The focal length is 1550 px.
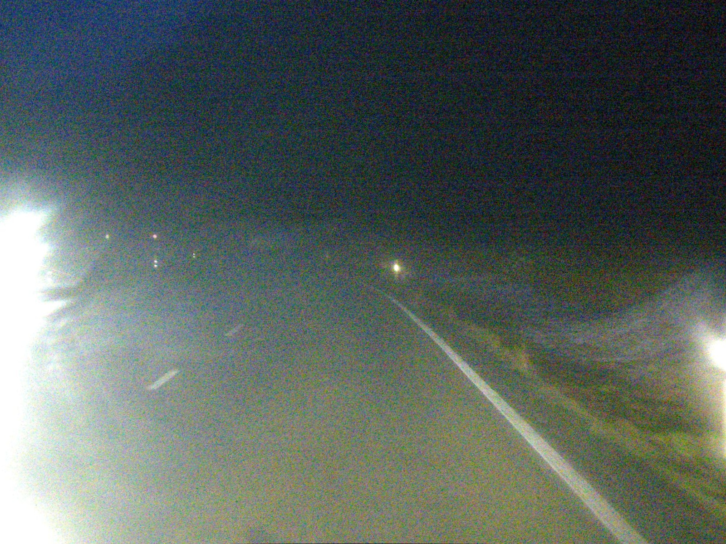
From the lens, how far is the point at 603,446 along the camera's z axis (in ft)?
38.4

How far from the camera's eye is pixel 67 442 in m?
12.4

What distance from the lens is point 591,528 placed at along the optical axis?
8591 mm

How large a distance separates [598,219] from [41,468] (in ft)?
109

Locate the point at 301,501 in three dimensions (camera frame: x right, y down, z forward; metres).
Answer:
(-0.38, 1.40, 9.56)

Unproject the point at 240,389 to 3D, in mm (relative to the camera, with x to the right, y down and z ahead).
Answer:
(-1343, 1280, 17093)

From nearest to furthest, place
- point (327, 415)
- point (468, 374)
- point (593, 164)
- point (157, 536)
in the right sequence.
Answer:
point (157, 536), point (327, 415), point (468, 374), point (593, 164)

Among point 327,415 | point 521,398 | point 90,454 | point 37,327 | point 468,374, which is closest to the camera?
point 90,454

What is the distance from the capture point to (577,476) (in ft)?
34.2

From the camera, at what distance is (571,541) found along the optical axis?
824cm

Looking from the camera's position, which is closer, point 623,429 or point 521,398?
point 623,429

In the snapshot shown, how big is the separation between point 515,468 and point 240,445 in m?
2.45

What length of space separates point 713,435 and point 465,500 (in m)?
3.39

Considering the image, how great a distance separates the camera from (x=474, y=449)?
1195 cm

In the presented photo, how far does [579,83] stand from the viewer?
1763 inches

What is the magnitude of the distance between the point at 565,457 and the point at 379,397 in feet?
15.6

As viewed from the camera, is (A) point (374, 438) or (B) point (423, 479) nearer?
(B) point (423, 479)

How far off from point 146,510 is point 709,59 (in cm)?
2313

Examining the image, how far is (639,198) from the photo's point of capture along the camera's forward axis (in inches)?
1626

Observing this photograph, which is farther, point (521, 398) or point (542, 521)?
point (521, 398)

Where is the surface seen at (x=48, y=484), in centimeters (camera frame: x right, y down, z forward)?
(-204, 137, 1007)

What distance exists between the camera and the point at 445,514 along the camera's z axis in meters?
8.96

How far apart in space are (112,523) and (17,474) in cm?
224
